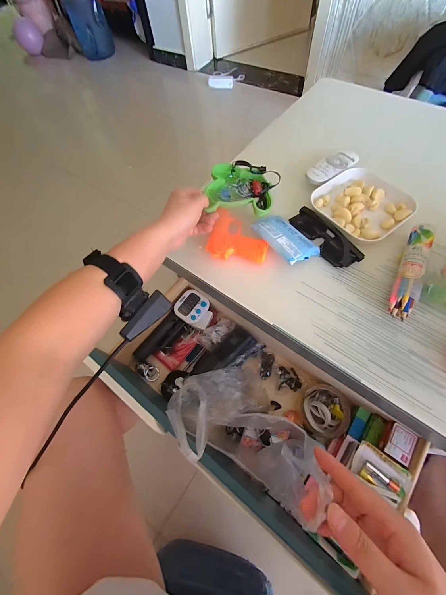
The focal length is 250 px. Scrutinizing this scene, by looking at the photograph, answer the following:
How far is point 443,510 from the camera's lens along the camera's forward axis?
0.397 meters

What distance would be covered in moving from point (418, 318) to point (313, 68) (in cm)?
149.7

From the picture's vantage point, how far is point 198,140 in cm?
228.6

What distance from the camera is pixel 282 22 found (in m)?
1.798

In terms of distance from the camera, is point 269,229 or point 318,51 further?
point 318,51

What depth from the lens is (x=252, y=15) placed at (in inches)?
69.40

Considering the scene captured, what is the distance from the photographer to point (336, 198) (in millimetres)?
466

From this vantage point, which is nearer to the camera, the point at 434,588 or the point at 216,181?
the point at 434,588

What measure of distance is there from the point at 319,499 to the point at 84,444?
1.034 feet

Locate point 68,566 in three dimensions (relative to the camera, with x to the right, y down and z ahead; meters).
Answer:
(-0.190, 0.329, 0.308)

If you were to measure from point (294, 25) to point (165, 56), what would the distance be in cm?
95.5

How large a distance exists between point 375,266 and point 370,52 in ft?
4.315

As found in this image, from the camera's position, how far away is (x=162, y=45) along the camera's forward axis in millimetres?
1672

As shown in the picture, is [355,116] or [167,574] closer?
[167,574]

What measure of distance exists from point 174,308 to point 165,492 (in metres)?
0.484

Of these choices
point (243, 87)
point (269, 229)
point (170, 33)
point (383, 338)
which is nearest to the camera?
point (383, 338)

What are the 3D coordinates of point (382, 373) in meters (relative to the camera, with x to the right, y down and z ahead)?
(0.213, 0.102, 0.336)

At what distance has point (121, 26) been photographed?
5.859ft

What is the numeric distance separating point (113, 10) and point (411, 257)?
8.320 feet

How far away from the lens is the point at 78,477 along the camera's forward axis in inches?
13.55

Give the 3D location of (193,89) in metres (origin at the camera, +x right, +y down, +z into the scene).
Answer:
(-0.220, -1.528, 1.846)

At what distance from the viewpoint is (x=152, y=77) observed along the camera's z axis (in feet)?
6.944

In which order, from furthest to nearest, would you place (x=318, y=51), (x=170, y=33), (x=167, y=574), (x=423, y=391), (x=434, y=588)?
(x=170, y=33), (x=318, y=51), (x=167, y=574), (x=423, y=391), (x=434, y=588)
